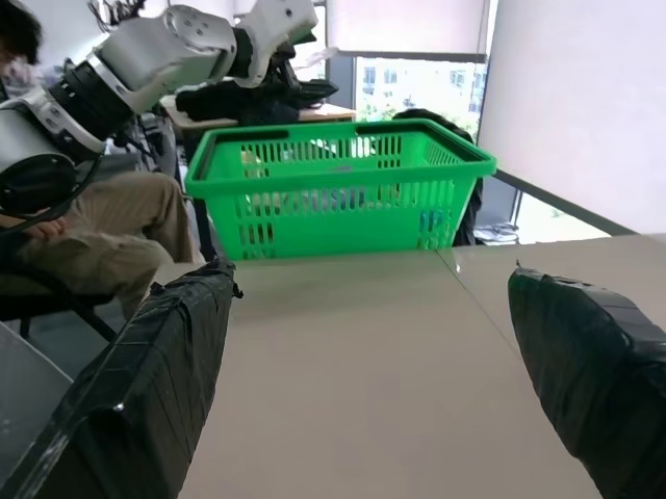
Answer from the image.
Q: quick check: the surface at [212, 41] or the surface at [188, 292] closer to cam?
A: The surface at [188, 292] is closest.
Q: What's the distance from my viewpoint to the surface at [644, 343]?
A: Close to 6 centimetres.
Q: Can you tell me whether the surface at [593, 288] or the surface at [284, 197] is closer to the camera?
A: The surface at [593, 288].
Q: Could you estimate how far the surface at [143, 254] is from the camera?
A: 99 centimetres from the camera.
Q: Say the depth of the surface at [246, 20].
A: 37 centimetres or so.
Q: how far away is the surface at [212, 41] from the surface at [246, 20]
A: 6 centimetres
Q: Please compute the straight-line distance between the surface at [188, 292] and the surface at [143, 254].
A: My estimate is 100 centimetres.
